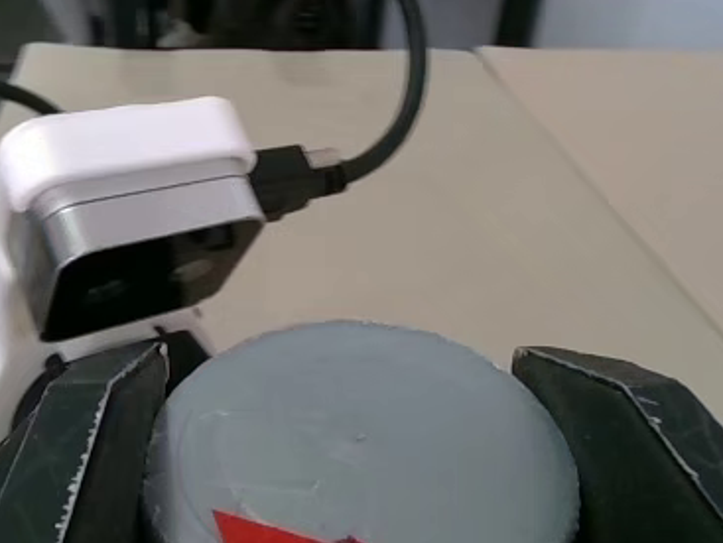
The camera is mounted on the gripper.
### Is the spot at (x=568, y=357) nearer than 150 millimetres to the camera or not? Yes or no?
Yes.

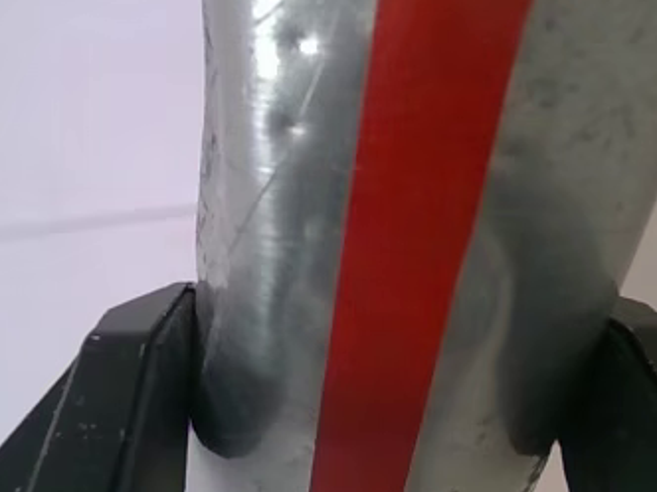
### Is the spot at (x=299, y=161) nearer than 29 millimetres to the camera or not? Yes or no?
No.

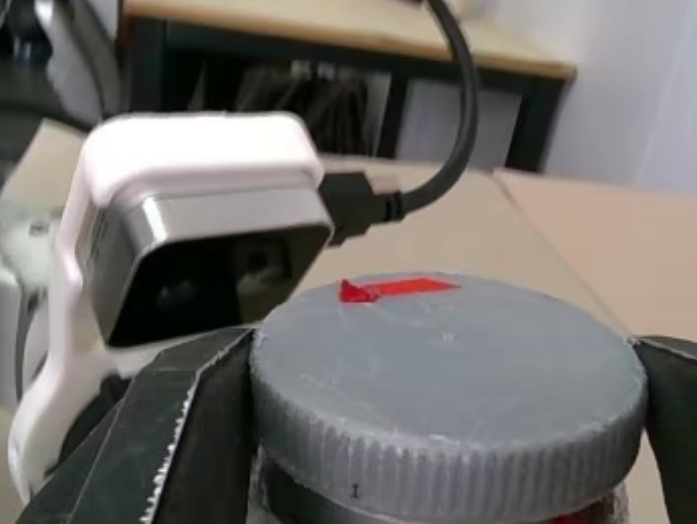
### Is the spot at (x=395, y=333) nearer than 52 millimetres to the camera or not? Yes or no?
No.

